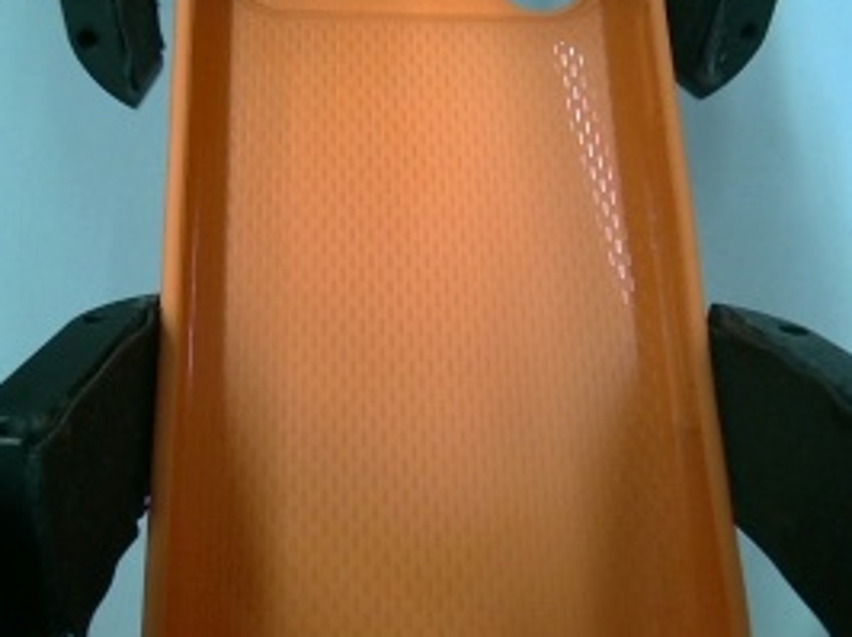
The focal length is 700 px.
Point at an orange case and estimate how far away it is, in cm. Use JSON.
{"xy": [443, 504], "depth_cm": 9.8}
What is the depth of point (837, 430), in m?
0.065
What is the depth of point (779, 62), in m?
0.216
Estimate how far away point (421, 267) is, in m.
0.106
